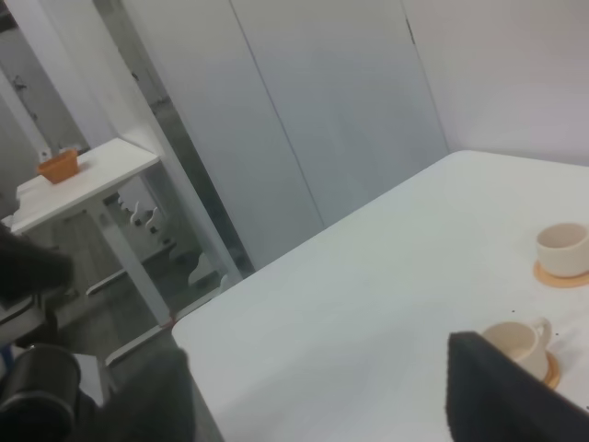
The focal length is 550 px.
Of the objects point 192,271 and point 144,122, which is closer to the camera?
point 144,122

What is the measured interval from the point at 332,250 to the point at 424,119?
347 mm

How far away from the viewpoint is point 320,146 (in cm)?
121.6

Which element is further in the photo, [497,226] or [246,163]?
[246,163]

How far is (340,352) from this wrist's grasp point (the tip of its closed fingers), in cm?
50.8

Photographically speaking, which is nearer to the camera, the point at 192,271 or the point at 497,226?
the point at 497,226

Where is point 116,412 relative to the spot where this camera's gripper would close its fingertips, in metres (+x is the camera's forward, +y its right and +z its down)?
(-0.031, -0.033, -0.001)

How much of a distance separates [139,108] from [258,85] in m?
0.651

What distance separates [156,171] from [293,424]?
4.936 feet

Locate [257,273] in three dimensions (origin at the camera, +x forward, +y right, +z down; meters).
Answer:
(0.854, -0.054, 0.075)

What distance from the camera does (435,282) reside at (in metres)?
0.664

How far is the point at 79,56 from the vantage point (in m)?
1.935

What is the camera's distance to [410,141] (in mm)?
1058

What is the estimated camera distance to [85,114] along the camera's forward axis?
8.152ft

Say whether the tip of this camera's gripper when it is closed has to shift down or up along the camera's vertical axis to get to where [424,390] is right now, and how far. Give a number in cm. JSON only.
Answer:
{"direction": "down", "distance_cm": 12.4}

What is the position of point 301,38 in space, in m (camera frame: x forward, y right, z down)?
(1.089, 0.018, -0.364)

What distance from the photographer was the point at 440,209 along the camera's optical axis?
0.817m

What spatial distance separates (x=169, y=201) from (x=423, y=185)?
53.57 inches

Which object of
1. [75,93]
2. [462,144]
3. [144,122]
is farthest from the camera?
[75,93]

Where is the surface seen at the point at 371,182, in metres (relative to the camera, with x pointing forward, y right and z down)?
(1.178, 0.168, -0.089)

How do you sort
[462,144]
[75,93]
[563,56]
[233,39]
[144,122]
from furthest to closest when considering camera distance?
[75,93] → [144,122] → [233,39] → [462,144] → [563,56]

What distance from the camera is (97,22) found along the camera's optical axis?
1639 mm

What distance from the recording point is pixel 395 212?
862mm

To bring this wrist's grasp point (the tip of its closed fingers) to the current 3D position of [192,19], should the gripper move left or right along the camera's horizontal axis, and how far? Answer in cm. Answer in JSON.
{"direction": "left", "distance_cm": 23.2}

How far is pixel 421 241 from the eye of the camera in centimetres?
75.7

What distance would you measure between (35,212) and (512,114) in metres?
1.496

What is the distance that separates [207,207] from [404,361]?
4.098ft
